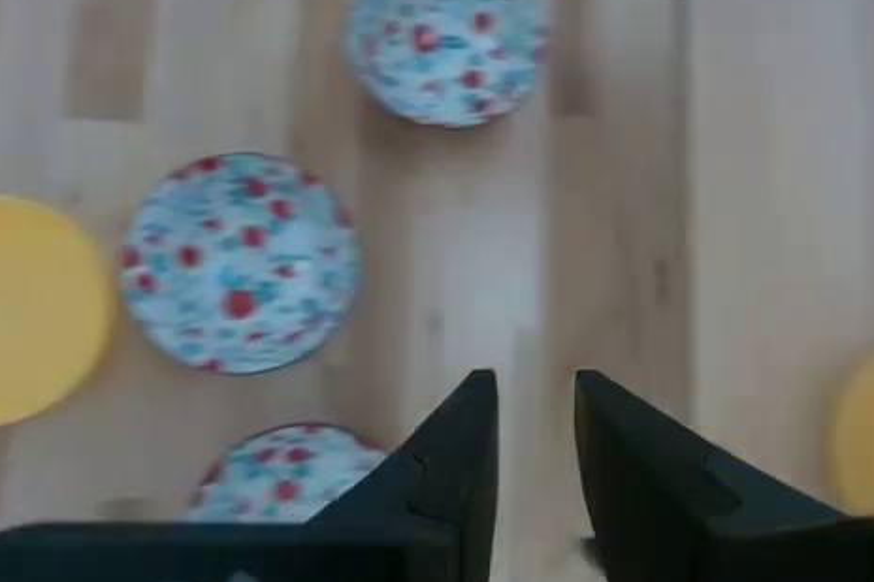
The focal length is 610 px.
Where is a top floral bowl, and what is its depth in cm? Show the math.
Location: (447, 25)
Edge pixels: (349, 23), (543, 51)
Span in the image = √((543 − 349)² + (51 − 23)²) = 196 px
Physical span ≈ 11.7 cm
Depth = focal length × physical span / span in the image = 610 × 11.7 / 196 = 36.4 cm
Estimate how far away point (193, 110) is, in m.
0.385
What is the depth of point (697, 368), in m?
0.261
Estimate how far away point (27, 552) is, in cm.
3.5
